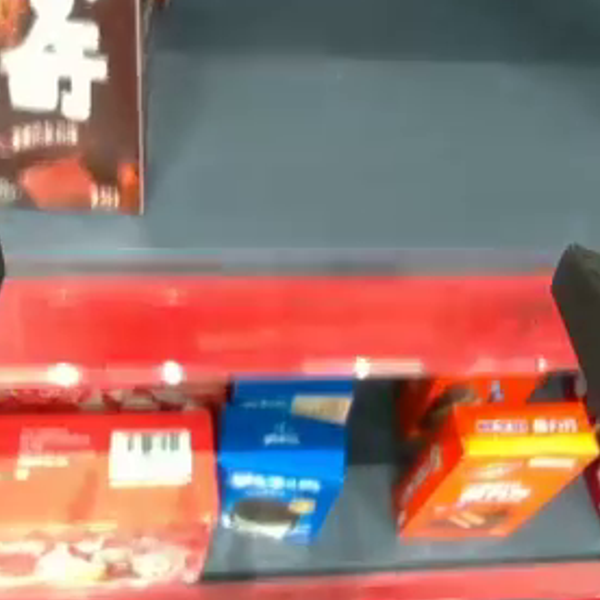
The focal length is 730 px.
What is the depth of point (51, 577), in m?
0.55
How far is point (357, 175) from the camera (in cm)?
30.1
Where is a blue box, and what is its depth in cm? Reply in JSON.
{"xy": [281, 453], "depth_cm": 54.0}
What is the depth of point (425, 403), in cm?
64.9
